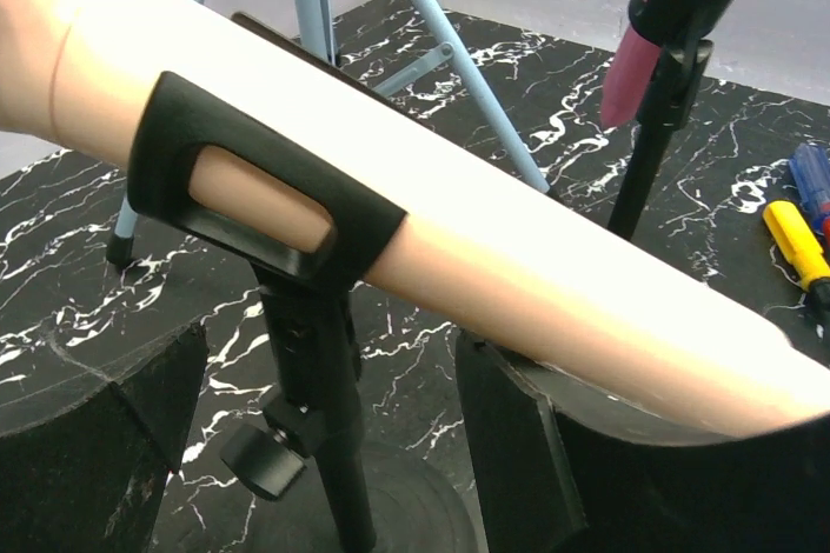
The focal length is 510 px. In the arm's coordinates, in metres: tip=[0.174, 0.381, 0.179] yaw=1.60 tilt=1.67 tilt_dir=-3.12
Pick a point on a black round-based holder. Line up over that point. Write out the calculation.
Black round-based holder: at (382, 506)
Where the gripper would land: (326, 336)
Offset right in the image: about 0.005 m
Offset up in the image: about 0.013 m, after correcting for the viewing angle (in raw pixels, the point is below the landing spot)
Image right, in the arm's axes = (cos(yaw), sin(yaw)) = (cos(1.60), sin(1.60)) = (-0.029, 1.000)
Image up, in the arm's axes = (-sin(yaw), cos(yaw)) = (-1.000, -0.029)
Move = offset right * image right + offset up * image up = 0.005 * (-0.029, 1.000) + 0.013 * (-1.000, -0.029) = (-0.013, 0.005) m
Goal = tip + move = (0.174, 0.381) + (-0.013, 0.005) = (0.161, 0.386) m
Length of the move = sqrt((-0.013)^2 + 0.005^2) = 0.014 m
Lined up already (within 0.02 m)? 0.014 < 0.02, so yes
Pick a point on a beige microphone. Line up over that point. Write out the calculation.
Beige microphone: at (38, 61)
Where the gripper would land: (326, 336)
Offset right in the image: about -0.041 m
Offset up in the image: about 0.001 m
Image right, in the arm's axes = (cos(yaw), sin(yaw)) = (cos(1.60), sin(1.60)) = (-0.029, 1.000)
Image up, in the arm's axes = (-sin(yaw), cos(yaw)) = (-1.000, -0.029)
Move = offset right * image right + offset up * image up = -0.041 * (-0.029, 1.000) + 0.001 * (-1.000, -0.029) = (0.000, -0.041) m
Goal = tip + move = (0.174, 0.381) + (0.000, -0.041) = (0.174, 0.340) m
Length of the move = sqrt(0.000^2 + (-0.041)^2) = 0.041 m
Lined up already (within 0.02 m)? 0.041 >= 0.02, so no
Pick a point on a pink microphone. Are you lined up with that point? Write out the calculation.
Pink microphone: at (637, 53)
Where the gripper would land: (326, 336)
Offset right in the image: about 0.163 m
Offset up in the image: about 0.180 m
Image right, in the arm's axes = (cos(yaw), sin(yaw)) = (cos(1.60), sin(1.60)) = (-0.029, 1.000)
Image up, in the arm's axes = (-sin(yaw), cos(yaw)) = (-1.000, -0.029)
Move = offset right * image right + offset up * image up = 0.163 * (-0.029, 1.000) + 0.180 * (-1.000, -0.029) = (-0.185, 0.158) m
Goal = tip + move = (0.174, 0.381) + (-0.185, 0.158) = (-0.011, 0.539) m
Length of the move = sqrt((-0.185)^2 + 0.158^2) = 0.243 m
Lined up (within 0.02 m)? 0.243 >= 0.02, so no
